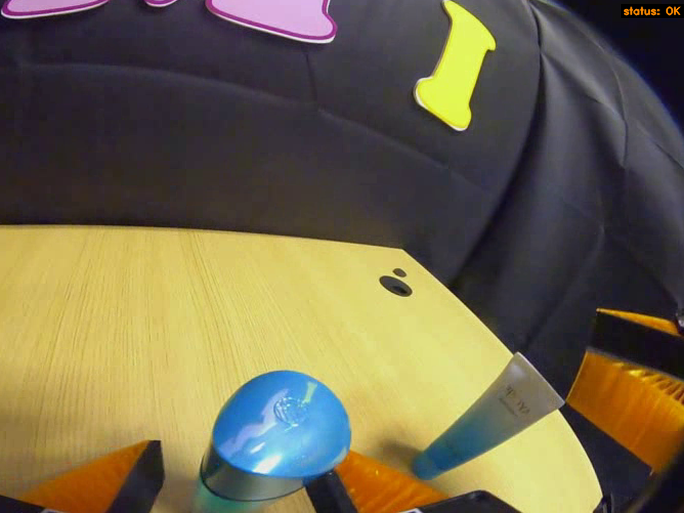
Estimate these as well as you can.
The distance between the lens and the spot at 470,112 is 513 mm.
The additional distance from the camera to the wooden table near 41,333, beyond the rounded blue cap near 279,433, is 126 mm.
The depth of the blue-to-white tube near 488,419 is 190 mm.
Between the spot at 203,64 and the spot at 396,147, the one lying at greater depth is the spot at 396,147.
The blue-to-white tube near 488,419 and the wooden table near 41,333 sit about 389 mm from each other.
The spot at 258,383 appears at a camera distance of 92 mm.
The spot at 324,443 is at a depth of 86 mm.
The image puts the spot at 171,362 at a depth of 252 mm.
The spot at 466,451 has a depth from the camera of 198 mm.
